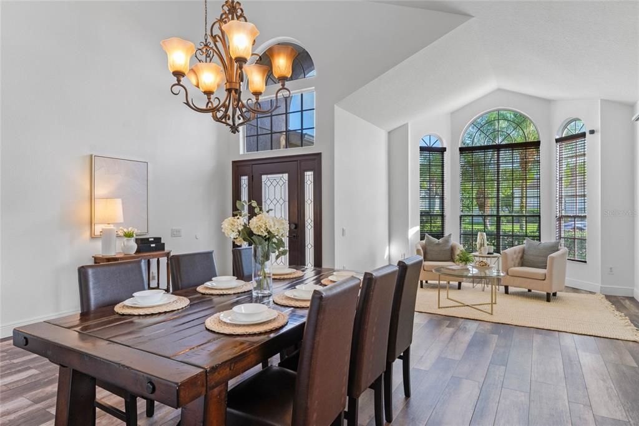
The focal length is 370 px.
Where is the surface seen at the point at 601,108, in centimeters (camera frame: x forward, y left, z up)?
(553, -423, 156)

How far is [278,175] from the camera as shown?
5.57 m

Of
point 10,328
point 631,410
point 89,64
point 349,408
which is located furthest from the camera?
point 89,64

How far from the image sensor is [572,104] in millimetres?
6090

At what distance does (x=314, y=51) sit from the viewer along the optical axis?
5.27m

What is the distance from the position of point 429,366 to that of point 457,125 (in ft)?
18.3

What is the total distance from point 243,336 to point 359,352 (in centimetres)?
61

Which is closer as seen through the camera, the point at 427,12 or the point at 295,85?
the point at 427,12

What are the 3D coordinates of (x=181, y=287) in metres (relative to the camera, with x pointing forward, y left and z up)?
(2.71, 1.01, -0.55)

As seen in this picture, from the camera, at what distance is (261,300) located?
7.13ft

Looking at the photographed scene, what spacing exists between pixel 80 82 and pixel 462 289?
235 inches

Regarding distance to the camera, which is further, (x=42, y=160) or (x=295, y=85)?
(x=295, y=85)

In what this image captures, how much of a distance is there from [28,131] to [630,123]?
7644 mm

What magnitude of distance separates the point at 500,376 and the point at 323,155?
3.35 metres

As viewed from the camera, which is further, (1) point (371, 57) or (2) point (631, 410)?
(1) point (371, 57)

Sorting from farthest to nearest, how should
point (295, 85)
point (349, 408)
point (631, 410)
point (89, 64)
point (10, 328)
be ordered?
point (295, 85)
point (89, 64)
point (10, 328)
point (631, 410)
point (349, 408)

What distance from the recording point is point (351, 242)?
5.52m

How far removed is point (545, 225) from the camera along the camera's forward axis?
262 inches

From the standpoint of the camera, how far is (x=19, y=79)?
3.74 metres

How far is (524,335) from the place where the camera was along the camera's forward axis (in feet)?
12.3

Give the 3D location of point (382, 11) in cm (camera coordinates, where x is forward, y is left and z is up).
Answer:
(462, -79, 252)

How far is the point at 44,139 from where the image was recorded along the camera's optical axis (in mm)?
3920

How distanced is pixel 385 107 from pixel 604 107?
3237mm
